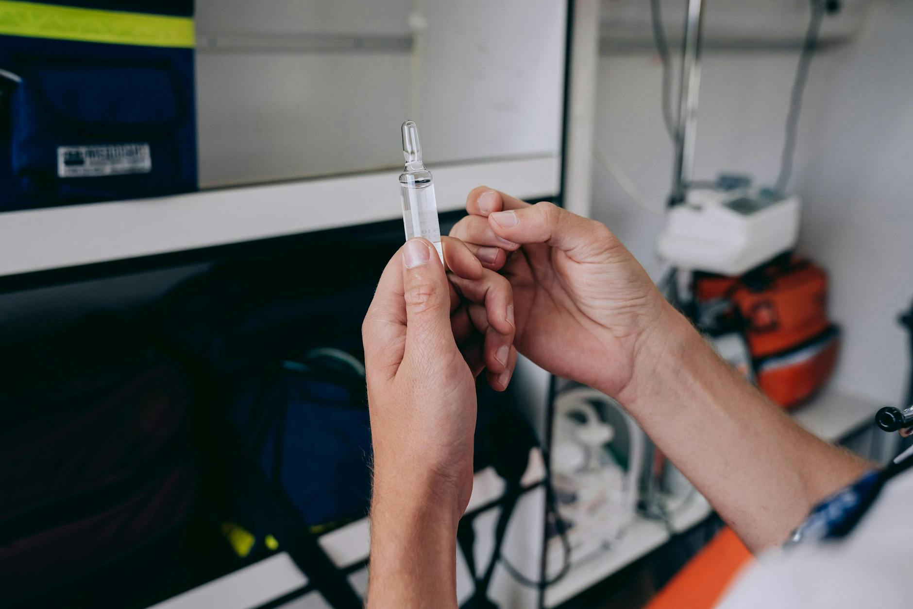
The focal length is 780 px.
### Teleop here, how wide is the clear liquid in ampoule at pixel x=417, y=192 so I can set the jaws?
Looks like 1.7 cm.

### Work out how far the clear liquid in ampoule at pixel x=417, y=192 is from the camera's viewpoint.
About 40.2 cm.

